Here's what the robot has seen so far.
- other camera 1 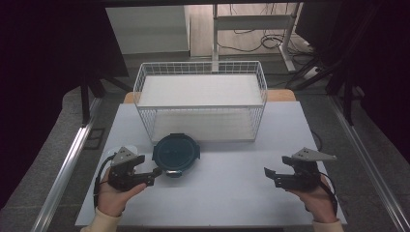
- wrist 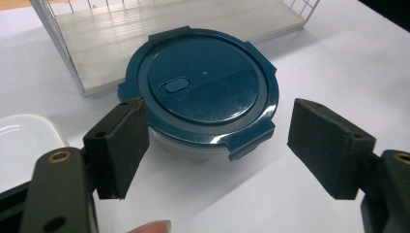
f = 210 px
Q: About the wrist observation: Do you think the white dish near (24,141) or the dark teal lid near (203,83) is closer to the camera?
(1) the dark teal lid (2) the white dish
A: (2) the white dish
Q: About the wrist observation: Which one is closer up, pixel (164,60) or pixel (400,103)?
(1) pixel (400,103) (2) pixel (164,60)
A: (2) pixel (164,60)
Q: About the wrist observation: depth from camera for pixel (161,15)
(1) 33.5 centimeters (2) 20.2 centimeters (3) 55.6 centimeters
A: (1) 33.5 centimeters
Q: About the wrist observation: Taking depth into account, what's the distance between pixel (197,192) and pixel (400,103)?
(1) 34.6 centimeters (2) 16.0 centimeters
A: (1) 34.6 centimeters
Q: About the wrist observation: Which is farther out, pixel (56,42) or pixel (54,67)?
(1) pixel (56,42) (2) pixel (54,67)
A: (2) pixel (54,67)
